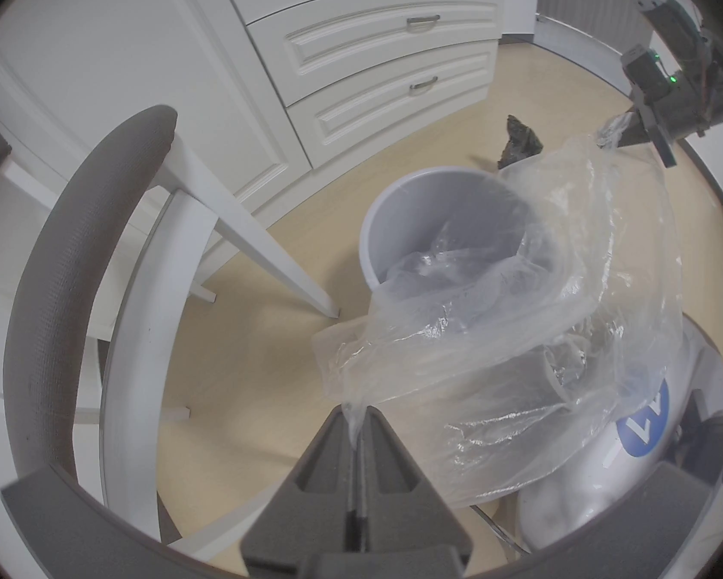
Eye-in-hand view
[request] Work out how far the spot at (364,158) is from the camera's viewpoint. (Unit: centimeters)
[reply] As far as I can tell, the spot at (364,158) is 61.3cm from the camera.
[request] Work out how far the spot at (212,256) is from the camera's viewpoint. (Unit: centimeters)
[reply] As far as I can tell, the spot at (212,256) is 53.4cm from the camera.
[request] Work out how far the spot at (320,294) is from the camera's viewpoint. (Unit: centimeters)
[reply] As far as I can tell, the spot at (320,294) is 36.9cm from the camera.
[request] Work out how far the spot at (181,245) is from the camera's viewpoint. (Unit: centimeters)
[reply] As far as I can tell, the spot at (181,245) is 12.2cm from the camera.
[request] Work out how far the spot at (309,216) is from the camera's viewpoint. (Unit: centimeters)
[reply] As far as I can tell, the spot at (309,216) is 58.5cm from the camera.
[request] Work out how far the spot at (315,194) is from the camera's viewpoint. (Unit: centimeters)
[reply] As far as I can tell, the spot at (315,194) is 60.8cm from the camera.
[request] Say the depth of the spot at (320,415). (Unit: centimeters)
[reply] The distance between the lens and the spot at (320,415) is 40.7cm.
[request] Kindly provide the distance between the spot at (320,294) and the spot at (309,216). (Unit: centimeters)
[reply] Going straight from the spot at (320,294) to the spot at (309,216) covers 30.9cm.
